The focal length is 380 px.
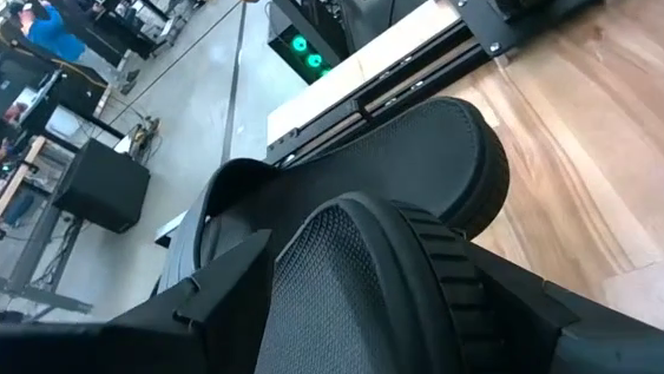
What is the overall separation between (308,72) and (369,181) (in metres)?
1.962

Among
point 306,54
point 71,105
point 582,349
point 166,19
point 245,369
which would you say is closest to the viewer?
point 582,349

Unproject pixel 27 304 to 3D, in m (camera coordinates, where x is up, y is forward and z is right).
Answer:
(-0.940, 2.977, -2.425)

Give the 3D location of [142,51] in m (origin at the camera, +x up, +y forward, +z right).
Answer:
(1.908, 5.275, -2.671)

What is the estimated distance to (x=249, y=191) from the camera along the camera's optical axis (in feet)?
0.782

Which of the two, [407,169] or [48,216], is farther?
[48,216]

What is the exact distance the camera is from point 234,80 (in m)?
3.377

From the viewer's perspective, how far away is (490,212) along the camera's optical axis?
157mm

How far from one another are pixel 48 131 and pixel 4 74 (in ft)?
1.857

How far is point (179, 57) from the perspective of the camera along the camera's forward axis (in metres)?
4.838

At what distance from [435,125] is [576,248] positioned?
18.3 cm

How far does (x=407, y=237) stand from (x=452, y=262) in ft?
0.035

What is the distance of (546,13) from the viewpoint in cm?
38.1

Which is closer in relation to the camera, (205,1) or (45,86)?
(45,86)

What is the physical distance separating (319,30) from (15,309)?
10.518 ft

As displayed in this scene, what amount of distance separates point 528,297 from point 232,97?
11.012 feet

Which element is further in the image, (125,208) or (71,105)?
(71,105)

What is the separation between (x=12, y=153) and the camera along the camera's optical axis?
3.099 metres

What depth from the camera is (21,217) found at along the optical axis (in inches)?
120.71

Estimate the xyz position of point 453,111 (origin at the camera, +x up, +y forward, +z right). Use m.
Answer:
(0.035, 0.176, 0.056)

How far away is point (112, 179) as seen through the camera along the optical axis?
308.5 centimetres

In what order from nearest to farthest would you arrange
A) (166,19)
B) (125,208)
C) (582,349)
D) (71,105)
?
(582,349) → (125,208) → (71,105) → (166,19)

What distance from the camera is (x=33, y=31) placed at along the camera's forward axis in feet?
13.381
